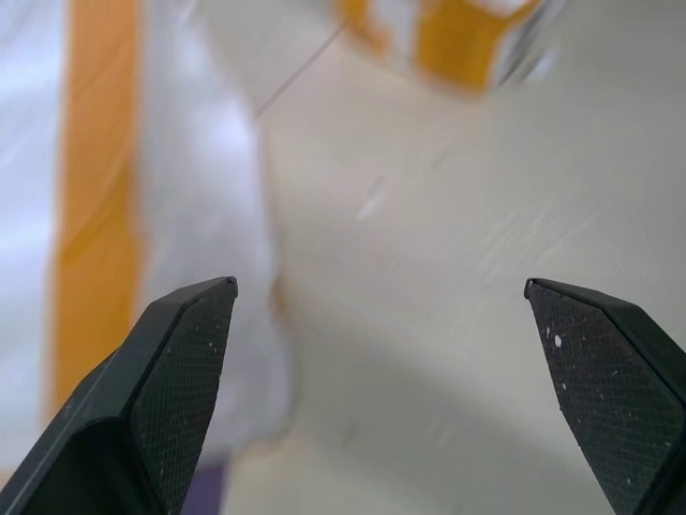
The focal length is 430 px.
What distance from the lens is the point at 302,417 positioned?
29.0 centimetres

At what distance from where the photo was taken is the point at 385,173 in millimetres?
346

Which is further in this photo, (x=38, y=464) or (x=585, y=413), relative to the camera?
(x=585, y=413)

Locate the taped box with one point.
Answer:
[456,41]

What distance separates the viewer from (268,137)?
37.8cm

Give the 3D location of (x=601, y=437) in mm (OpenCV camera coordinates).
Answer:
(47, 32, 75)

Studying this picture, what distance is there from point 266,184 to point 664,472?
333mm

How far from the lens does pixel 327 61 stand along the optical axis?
0.397 m

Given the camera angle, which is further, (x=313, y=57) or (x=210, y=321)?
(x=313, y=57)

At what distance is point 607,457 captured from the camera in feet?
0.242

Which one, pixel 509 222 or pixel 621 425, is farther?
pixel 509 222

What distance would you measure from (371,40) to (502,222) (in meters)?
0.214

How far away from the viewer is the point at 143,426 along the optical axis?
0.061m

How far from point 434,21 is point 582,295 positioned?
280mm

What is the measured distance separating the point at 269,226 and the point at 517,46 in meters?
0.242

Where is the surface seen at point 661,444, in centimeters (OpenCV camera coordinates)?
(4.7, 2.8, 6.2)

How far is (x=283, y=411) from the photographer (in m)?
0.292

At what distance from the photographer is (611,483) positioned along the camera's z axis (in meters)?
0.072
